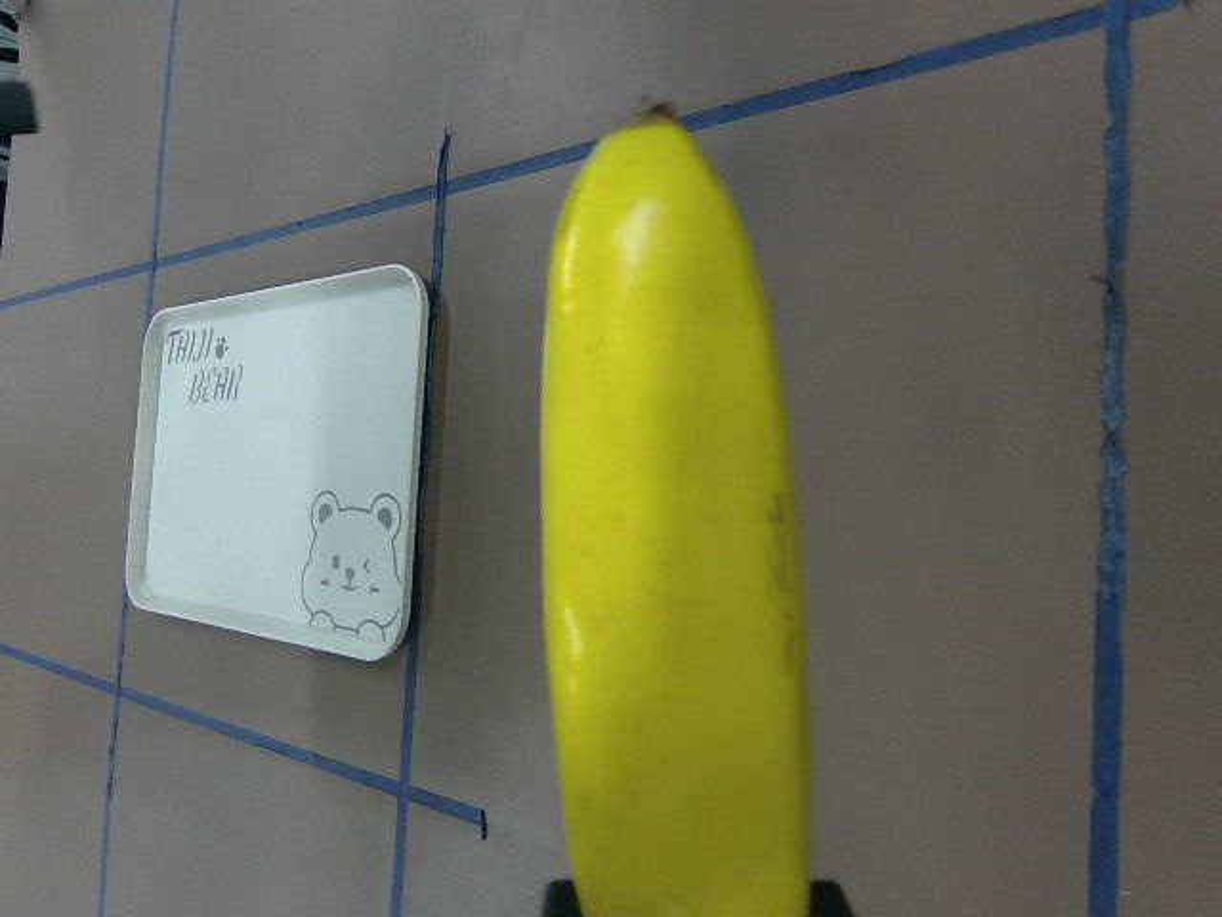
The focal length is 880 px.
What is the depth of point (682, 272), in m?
0.133
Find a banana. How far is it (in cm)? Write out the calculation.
Location: (673, 572)
Endpoints: (545, 519), (794, 511)
Apparent size = √((794 − 545)² + (519 − 511)²) = 249 px
True size ≈ 3.9 cm
Distance from the camera = focal length × true size / apparent size = 880 × 3.9 / 249 = 13.8 cm
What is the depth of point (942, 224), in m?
0.391
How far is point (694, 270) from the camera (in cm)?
13.4
